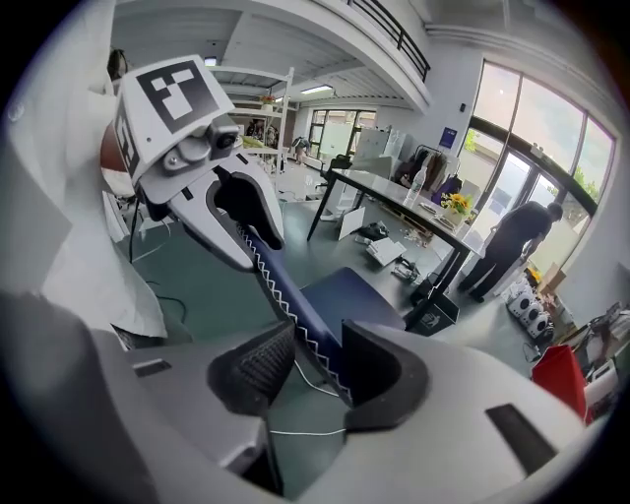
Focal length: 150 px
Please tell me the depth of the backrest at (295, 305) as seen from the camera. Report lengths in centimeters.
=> 10.9 cm
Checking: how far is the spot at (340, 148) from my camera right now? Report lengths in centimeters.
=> 484.9 cm
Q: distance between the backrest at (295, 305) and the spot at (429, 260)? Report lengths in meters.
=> 1.839 m
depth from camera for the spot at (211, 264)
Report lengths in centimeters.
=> 110.2 cm
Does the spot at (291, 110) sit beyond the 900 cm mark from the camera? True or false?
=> false
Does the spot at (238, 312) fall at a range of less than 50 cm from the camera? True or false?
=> false
